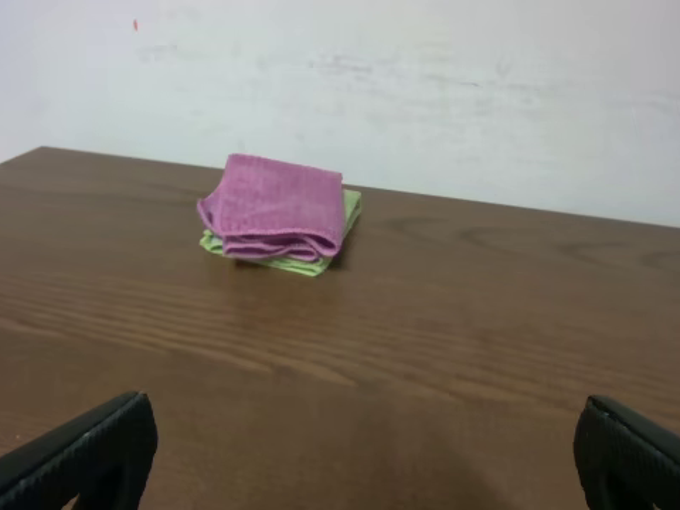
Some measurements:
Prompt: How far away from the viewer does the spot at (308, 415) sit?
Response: Roughly 299 mm.

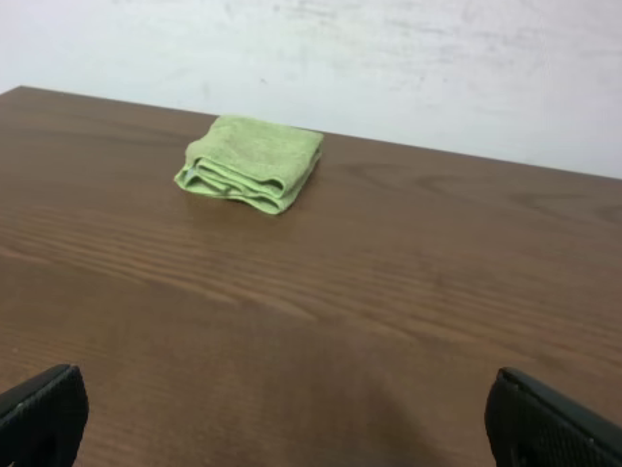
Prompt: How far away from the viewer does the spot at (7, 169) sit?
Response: Roughly 456 mm.

